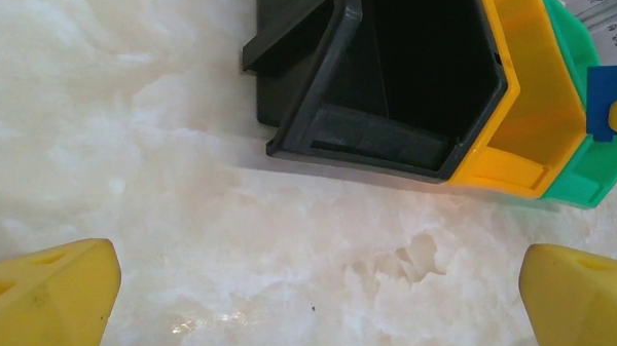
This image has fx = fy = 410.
The fingertips would come level with the black bin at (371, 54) after a forward move of 20.1 centimeters.
Compared with the jaws, the black bin is off to the right.
